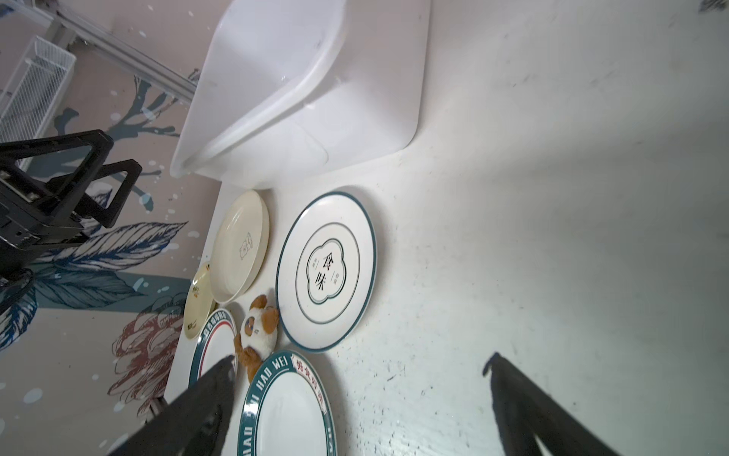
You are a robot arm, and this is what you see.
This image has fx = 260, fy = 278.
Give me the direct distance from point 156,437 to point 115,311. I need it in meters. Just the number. 0.750
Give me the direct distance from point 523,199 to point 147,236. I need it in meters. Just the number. 0.792
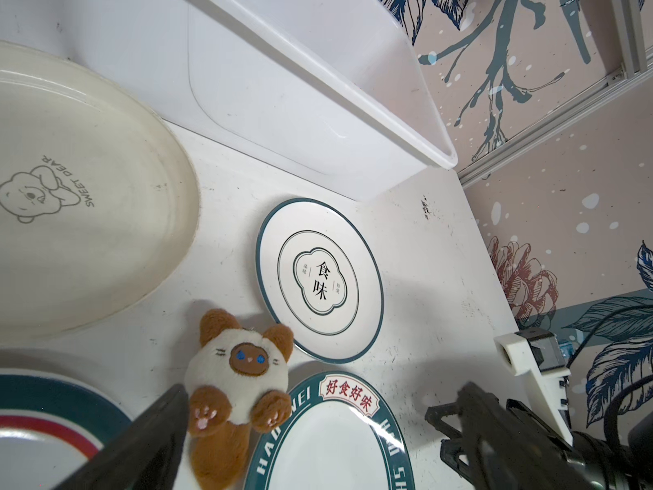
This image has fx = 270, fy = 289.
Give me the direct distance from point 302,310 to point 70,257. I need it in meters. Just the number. 0.190
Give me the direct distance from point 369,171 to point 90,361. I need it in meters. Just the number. 0.320
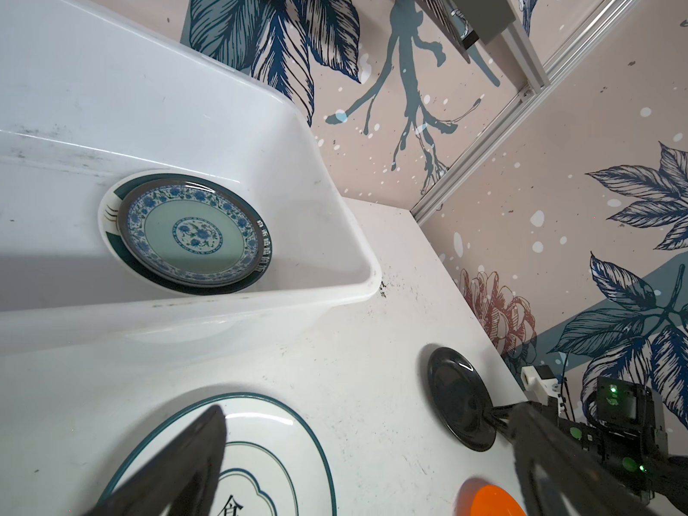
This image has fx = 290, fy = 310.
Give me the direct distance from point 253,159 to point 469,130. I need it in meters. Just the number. 0.525
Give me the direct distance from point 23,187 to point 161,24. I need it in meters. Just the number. 0.208
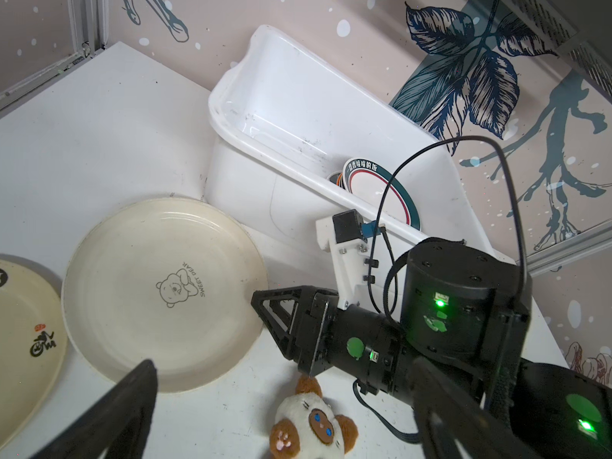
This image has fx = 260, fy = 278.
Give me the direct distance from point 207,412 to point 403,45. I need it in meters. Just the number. 0.576
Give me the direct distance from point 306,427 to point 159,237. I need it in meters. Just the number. 0.244
